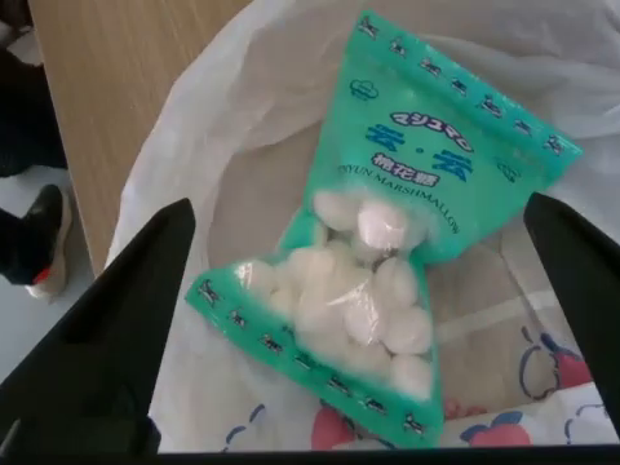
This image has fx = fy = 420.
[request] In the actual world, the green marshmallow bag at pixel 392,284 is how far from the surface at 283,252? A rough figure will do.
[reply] Approximately 59 millimetres
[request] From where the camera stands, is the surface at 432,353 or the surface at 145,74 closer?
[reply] The surface at 432,353
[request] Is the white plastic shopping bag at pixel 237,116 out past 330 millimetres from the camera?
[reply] No
